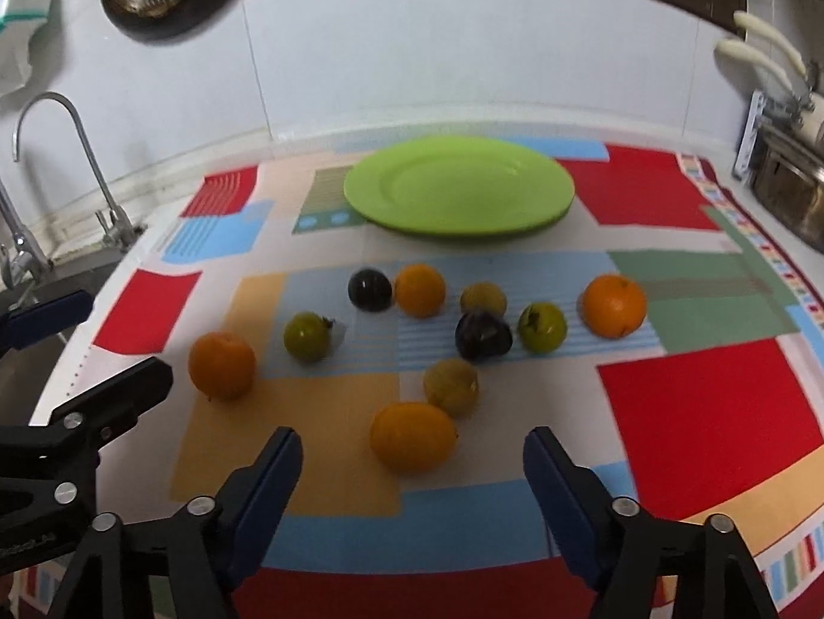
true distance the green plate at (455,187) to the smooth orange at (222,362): 265 mm
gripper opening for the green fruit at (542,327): 27 mm
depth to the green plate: 337 mm
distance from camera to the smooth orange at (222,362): 177 mm
